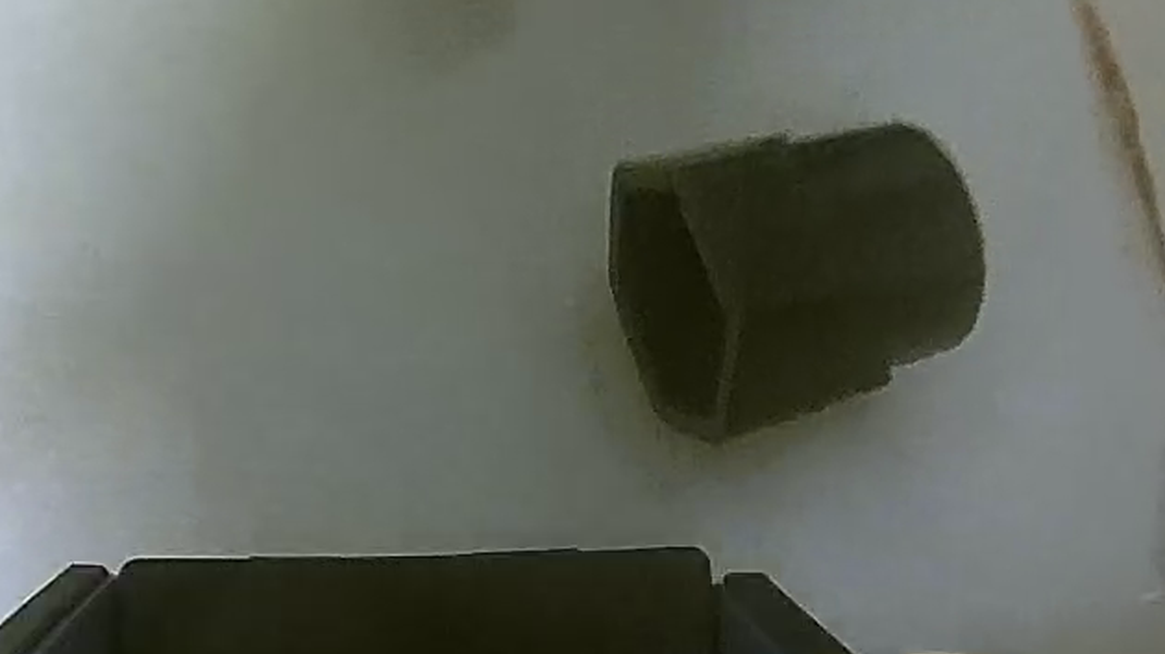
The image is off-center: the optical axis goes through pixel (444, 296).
If the camera's axes are x forward, y left, z up, what are the coordinates of the black hollow cylinder relative to the camera, in cm? [18.5, -5.2, 0.1]
